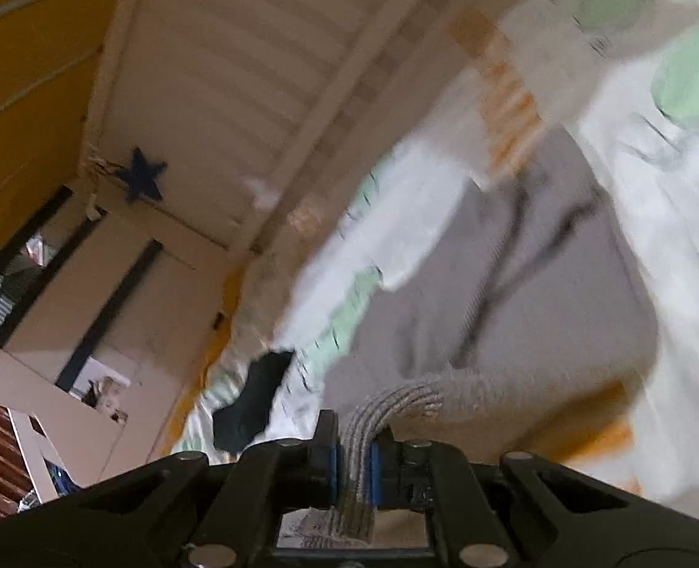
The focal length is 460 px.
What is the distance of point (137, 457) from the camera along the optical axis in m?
1.178

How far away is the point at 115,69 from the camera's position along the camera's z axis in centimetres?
127.0

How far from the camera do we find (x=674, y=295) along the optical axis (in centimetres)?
18.6

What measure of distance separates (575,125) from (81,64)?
1369 mm

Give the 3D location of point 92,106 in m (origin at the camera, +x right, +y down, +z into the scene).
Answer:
(-0.895, -0.640, 1.342)

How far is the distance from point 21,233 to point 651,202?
1709 mm

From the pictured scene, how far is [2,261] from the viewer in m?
1.224

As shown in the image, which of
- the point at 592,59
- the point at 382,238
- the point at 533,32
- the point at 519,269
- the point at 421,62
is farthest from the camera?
the point at 421,62

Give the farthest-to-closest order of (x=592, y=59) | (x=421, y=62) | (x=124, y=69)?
(x=124, y=69) → (x=421, y=62) → (x=592, y=59)

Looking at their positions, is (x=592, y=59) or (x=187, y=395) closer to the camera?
(x=592, y=59)

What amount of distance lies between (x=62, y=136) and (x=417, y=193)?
1240 mm

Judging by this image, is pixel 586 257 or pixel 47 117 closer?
pixel 586 257

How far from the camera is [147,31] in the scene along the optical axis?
3.960 ft

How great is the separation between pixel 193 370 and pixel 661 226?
1447 millimetres

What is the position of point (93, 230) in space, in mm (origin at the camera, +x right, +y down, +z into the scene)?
(-942, -211, 1498)

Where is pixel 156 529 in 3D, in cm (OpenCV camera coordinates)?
(-3.0, 3.7, 5.9)

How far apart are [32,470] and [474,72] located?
1.764 metres

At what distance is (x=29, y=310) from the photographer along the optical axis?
4.012 feet

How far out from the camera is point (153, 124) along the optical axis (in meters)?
1.451

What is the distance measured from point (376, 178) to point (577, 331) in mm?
801

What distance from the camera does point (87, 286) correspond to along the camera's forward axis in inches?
54.44

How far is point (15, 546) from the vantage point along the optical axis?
4.5cm
